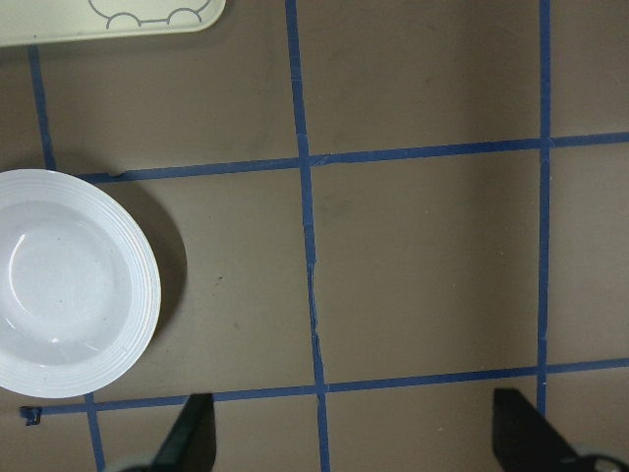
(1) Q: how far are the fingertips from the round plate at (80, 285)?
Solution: 39.0 cm.
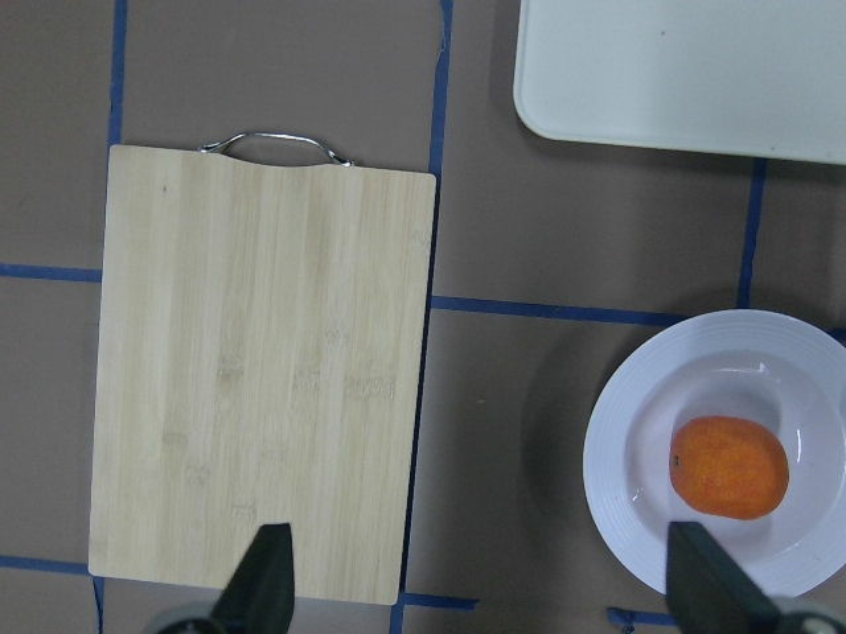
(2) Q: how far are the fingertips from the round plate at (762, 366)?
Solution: 38.4 cm.
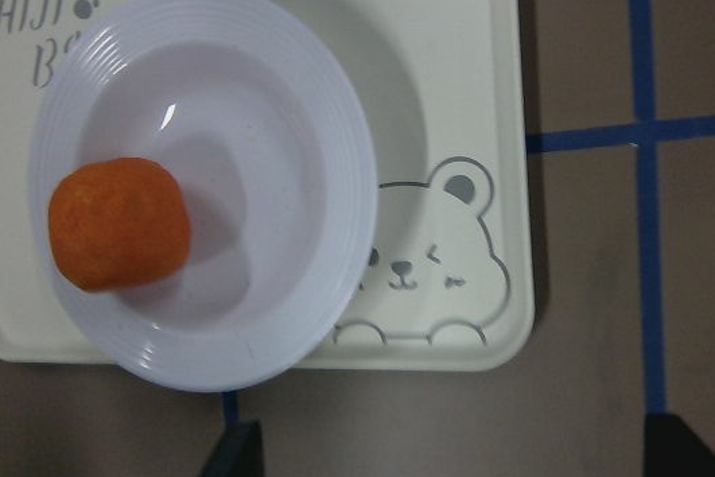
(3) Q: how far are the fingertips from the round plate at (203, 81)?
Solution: 27.3 cm.
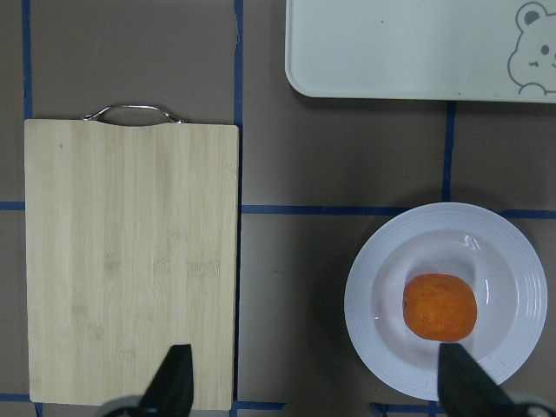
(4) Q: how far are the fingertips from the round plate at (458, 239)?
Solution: 34.9 cm.
